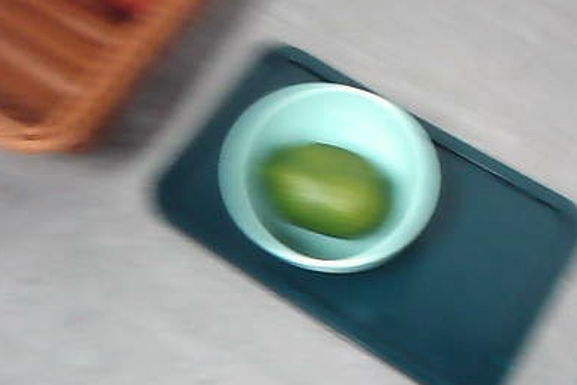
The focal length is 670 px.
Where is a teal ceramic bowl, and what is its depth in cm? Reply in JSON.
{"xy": [332, 114], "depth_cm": 42.8}
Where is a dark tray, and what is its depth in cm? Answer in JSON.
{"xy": [450, 308], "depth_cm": 43.2}
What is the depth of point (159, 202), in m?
0.454
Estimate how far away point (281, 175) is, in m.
0.407
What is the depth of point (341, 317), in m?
0.428
